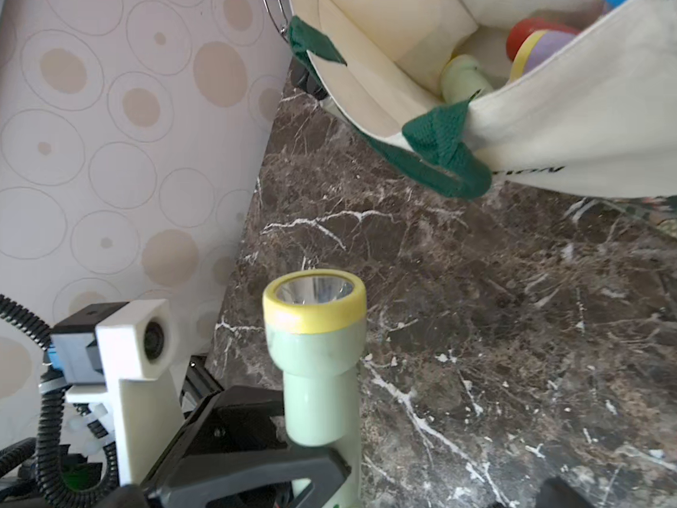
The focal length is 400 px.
Is the point at x=208, y=435 out past 10 centimetres from the camera? Reply YES or NO.
YES.
From where this photo was taken, how far away is the pale green flashlight near x=317, y=368 in centimeters? No need to be exact. Write numbers in words.
Seventeen centimetres.
Tell me the distance between the camera and the point at x=541, y=263. Report lengths in centimeters. No need to be exact. Write numbers in words.
Thirty-five centimetres.
So how far away from us is the point at x=492, y=136 in this picture in centimeters? No need to be exact. Write numbers in words.
Eighteen centimetres.
how far the pale green flashlight near x=317, y=368 from the point at x=208, y=435
Report lengths in centimeters. No need to be exact. Write numbers in words.
Nine centimetres.
